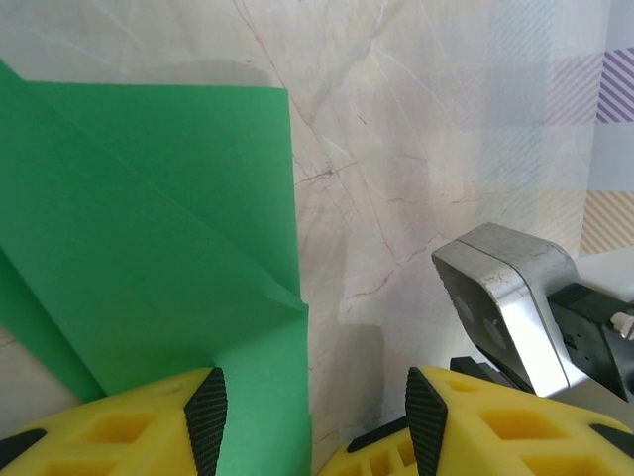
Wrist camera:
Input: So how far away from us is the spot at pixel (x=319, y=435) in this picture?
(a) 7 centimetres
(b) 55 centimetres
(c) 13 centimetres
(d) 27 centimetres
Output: (c) 13 centimetres
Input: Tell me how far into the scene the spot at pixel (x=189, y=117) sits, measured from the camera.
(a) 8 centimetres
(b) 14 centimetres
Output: (a) 8 centimetres
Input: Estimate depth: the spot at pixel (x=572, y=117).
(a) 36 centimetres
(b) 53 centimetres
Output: (a) 36 centimetres
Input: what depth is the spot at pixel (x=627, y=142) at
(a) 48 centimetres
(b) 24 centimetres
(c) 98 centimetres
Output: (a) 48 centimetres
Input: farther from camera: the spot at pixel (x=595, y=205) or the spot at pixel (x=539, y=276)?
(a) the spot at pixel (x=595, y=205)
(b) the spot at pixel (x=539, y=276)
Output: (a) the spot at pixel (x=595, y=205)
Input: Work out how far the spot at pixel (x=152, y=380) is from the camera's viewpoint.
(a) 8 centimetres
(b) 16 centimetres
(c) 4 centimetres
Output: (a) 8 centimetres
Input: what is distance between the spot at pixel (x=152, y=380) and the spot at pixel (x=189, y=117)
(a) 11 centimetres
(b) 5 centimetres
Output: (b) 5 centimetres
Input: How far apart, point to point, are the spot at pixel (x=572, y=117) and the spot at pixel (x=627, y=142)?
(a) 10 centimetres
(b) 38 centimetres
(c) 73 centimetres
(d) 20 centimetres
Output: (d) 20 centimetres
